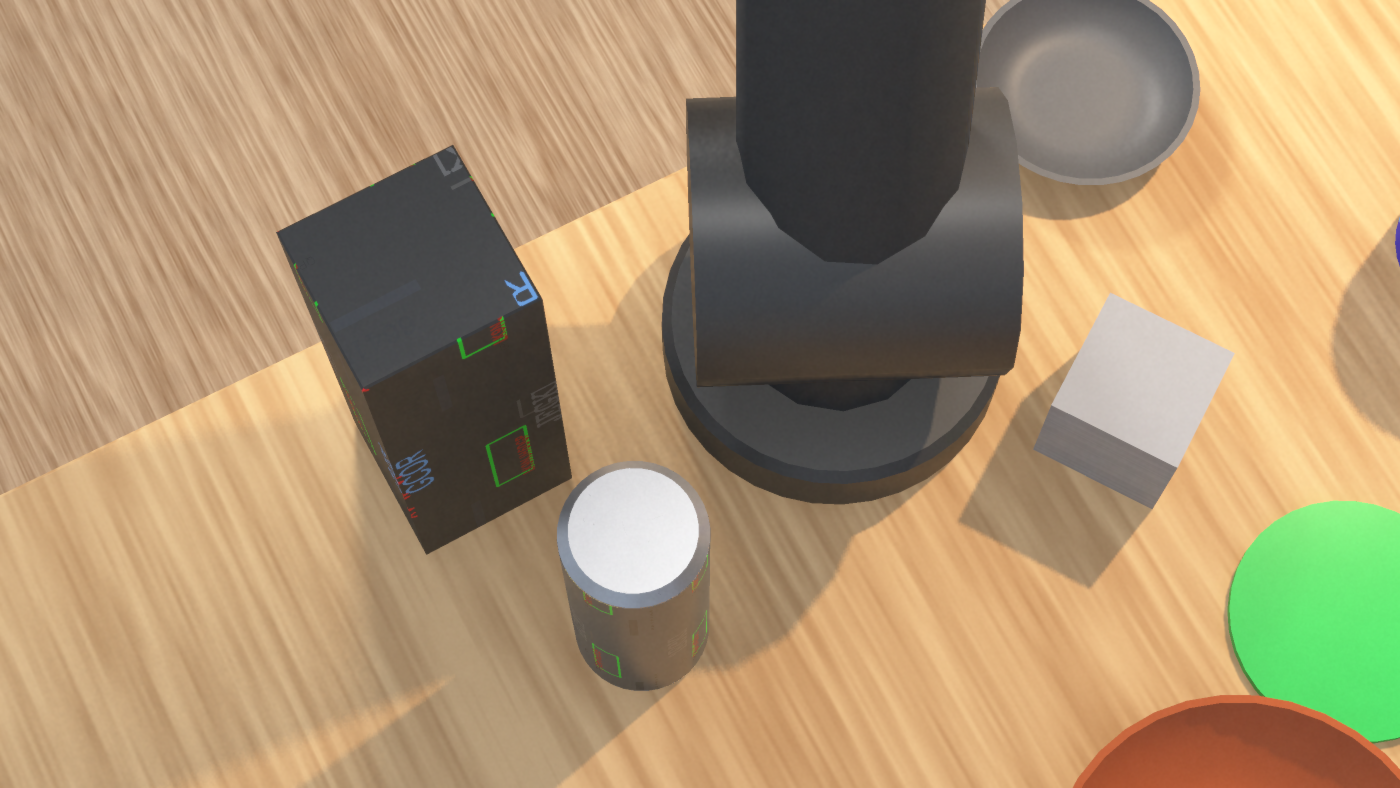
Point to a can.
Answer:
[637,573]

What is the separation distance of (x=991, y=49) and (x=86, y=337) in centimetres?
91.5

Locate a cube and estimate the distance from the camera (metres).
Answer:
(1132, 400), 0.913 metres

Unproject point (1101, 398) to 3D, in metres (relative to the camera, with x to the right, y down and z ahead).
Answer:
(0.155, 0.002, 0.913)

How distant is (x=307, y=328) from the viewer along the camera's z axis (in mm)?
1719

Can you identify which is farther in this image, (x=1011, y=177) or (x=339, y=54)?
(x=339, y=54)

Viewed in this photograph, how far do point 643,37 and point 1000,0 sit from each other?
275 mm

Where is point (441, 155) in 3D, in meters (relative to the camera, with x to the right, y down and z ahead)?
(-0.087, -0.080, 0.796)

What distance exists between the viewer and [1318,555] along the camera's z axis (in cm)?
94.3

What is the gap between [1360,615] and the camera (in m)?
0.934

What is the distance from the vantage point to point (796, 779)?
91.6cm

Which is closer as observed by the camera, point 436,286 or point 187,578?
point 436,286

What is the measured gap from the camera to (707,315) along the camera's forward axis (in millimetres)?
829

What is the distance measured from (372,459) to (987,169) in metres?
0.290

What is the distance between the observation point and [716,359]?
844 mm

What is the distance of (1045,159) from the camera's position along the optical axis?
999 millimetres

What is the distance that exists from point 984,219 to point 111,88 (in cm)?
112.0

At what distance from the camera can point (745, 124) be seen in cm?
80.3

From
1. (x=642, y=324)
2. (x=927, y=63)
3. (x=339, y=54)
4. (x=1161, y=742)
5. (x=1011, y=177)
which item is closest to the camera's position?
(x=927, y=63)
